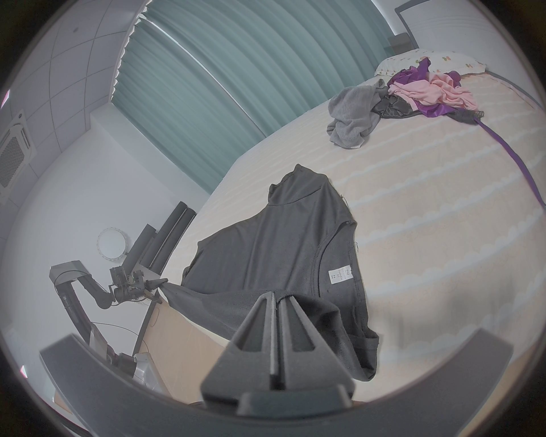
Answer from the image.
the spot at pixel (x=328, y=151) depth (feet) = 1.3
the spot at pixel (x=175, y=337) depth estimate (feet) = 3.4
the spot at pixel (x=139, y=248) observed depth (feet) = 5.3
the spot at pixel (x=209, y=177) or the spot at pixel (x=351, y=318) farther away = spot at pixel (x=209, y=177)
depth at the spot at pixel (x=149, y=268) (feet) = 5.5
